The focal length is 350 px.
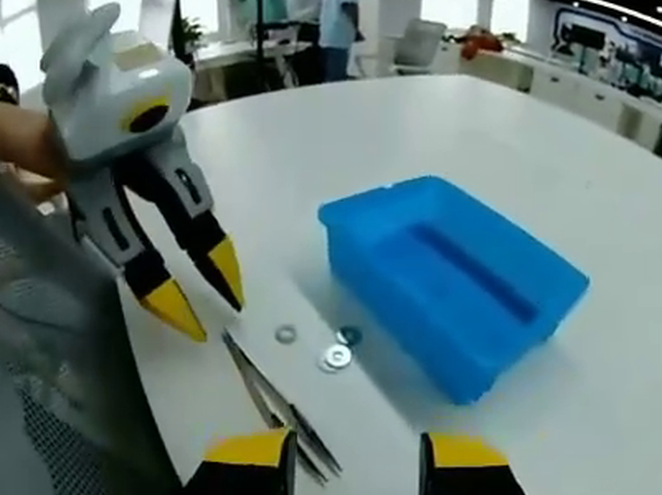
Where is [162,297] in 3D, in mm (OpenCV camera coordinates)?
(-99, 28, 187)

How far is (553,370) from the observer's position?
0.633 ft

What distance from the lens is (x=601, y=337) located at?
0.687 ft

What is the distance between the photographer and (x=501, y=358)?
0.484 ft

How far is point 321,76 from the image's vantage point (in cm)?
210.2

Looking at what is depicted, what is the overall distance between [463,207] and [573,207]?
0.734 ft

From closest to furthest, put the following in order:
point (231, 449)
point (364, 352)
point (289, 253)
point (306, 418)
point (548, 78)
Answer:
point (231, 449) < point (306, 418) < point (364, 352) < point (289, 253) < point (548, 78)

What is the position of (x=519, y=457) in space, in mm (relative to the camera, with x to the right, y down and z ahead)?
(105, 119, 150)

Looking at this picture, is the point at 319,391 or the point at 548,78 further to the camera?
the point at 548,78

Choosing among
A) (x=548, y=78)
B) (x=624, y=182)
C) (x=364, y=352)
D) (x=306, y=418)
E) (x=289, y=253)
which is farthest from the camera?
(x=548, y=78)

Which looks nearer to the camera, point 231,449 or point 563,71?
point 231,449

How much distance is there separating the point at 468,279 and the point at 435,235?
56mm

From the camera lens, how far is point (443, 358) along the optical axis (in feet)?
0.58

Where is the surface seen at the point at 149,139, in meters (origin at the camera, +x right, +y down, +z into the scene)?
(-0.104, -0.062, 0.173)

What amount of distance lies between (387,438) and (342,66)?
7.561 ft

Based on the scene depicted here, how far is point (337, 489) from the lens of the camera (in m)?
0.15

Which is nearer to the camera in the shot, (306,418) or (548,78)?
(306,418)

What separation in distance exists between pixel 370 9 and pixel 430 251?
3.77m

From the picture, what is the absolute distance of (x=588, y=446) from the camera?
0.14 metres

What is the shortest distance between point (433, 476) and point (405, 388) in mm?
130

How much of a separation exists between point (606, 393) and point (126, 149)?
0.34m

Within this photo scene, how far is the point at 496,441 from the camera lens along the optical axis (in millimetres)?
161

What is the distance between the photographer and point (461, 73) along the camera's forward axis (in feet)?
8.37
